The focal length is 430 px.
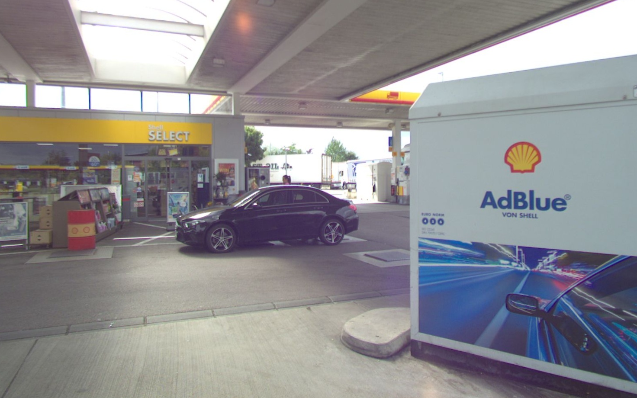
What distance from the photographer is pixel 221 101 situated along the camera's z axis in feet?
60.9

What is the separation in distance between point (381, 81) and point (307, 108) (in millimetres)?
5443

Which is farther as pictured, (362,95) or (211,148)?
(362,95)

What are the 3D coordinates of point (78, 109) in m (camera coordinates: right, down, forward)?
(-8.71, -3.15, 15.17)

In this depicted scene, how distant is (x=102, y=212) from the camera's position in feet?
39.3

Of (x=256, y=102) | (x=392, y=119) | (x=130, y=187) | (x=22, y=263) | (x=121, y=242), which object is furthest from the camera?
(x=392, y=119)

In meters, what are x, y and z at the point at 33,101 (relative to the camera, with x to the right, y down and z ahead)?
(-9.80, -3.24, 14.30)

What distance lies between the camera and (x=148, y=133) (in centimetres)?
1567

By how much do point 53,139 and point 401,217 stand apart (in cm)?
1325

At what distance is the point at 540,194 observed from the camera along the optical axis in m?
3.18

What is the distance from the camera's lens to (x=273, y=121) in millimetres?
26163

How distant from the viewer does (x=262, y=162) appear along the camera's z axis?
46.3 metres

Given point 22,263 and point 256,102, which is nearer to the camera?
point 22,263

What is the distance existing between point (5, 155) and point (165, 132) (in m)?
9.08

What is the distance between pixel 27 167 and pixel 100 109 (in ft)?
36.9

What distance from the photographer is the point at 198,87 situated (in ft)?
53.3

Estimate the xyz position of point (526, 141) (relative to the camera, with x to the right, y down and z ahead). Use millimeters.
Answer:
(1508, -411, 3192)

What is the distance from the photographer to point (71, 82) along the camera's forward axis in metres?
14.8

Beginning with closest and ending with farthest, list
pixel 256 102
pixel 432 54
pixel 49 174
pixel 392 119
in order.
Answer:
pixel 432 54 < pixel 256 102 < pixel 49 174 < pixel 392 119

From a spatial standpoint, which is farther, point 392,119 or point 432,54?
point 392,119

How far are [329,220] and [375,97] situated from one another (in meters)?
10.9

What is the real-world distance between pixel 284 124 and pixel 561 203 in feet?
83.2

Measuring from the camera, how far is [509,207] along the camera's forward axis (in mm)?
3293
